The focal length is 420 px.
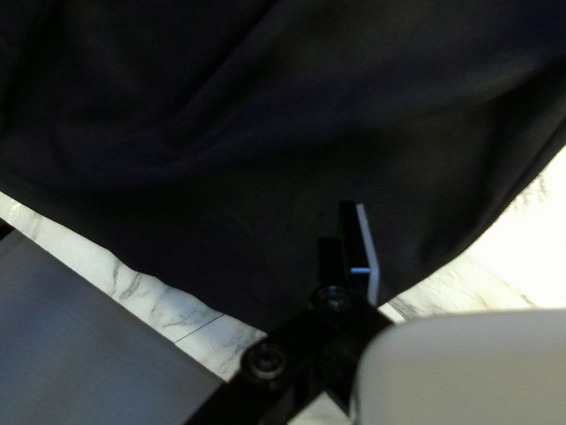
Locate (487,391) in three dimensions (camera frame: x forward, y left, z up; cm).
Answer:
(6.2, -3.1, -2.7)

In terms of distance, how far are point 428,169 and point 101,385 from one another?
251 mm

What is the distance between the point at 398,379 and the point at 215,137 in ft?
0.448

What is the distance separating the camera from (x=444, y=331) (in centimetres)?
7.2

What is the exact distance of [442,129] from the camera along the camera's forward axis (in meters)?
0.161

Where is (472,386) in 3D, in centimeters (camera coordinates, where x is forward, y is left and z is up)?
(6.3, -2.9, -2.7)

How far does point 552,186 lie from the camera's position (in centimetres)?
16.2

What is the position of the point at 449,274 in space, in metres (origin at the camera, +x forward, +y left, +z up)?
(0.201, -0.081, -0.030)

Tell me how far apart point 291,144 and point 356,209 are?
0.055 m

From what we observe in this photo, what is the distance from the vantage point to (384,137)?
0.169 m

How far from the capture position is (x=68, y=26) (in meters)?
0.163

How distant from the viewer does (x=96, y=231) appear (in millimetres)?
243

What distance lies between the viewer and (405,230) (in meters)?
0.190

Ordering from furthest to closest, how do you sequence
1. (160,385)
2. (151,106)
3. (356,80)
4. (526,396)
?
(160,385) > (151,106) > (356,80) > (526,396)

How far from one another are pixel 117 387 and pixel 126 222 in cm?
12.8

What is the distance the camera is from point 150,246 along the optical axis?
0.796 feet

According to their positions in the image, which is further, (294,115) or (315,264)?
(315,264)

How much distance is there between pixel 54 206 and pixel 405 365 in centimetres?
21.7

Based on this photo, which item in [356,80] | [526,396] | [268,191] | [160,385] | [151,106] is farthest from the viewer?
[160,385]

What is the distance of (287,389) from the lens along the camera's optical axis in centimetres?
9.0

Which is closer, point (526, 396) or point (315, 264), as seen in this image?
point (526, 396)

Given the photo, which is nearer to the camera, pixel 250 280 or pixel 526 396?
pixel 526 396

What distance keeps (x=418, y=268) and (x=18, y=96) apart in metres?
0.199
